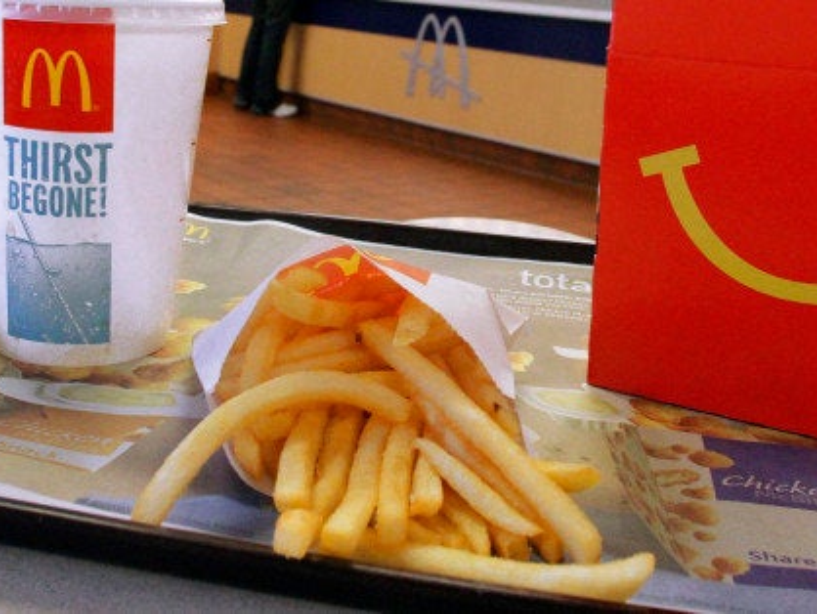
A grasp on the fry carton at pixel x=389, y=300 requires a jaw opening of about 97 millimetres.
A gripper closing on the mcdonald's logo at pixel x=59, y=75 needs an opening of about 42 millimetres.
